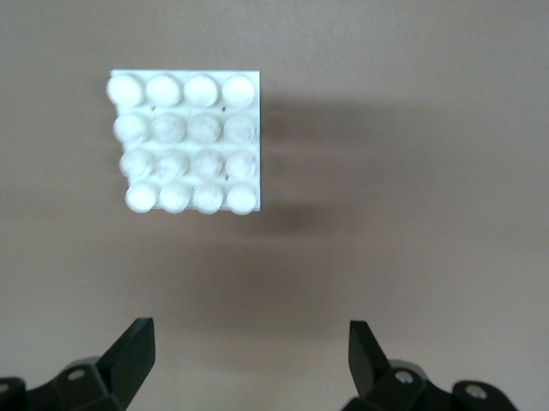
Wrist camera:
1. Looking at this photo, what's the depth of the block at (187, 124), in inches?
12
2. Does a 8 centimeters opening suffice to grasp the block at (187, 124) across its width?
no
